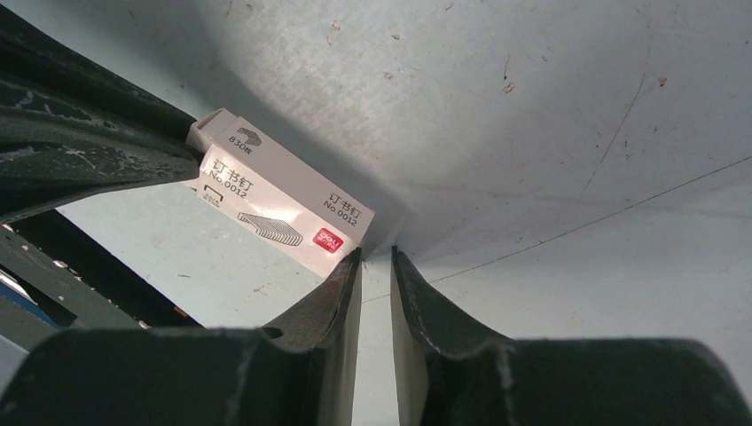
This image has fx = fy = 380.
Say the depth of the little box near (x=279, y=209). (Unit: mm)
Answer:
Roughly 122 millimeters.
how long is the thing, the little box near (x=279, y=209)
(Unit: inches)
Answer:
I make the little box near (x=279, y=209) about 2.4 inches.
